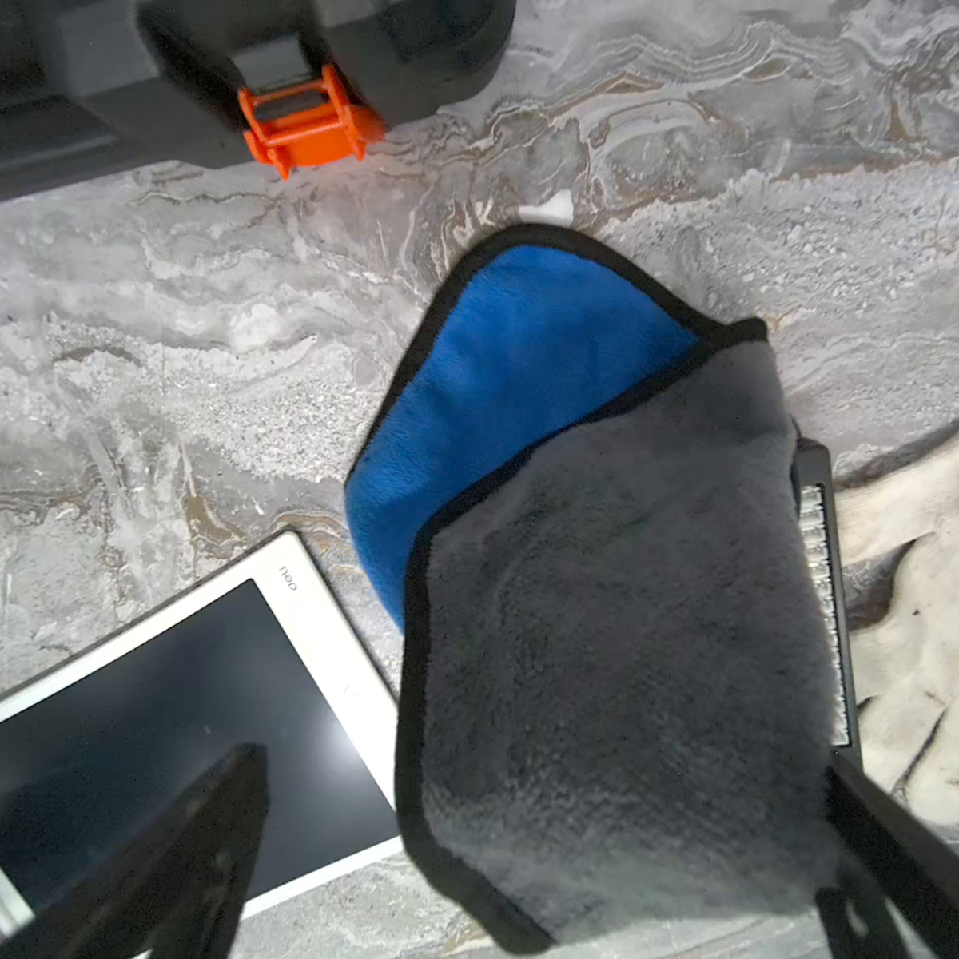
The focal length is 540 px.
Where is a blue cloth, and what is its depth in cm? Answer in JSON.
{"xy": [555, 334], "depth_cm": 21.5}
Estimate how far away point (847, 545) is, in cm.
22.4
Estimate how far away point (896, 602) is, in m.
0.225
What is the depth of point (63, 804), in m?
0.266
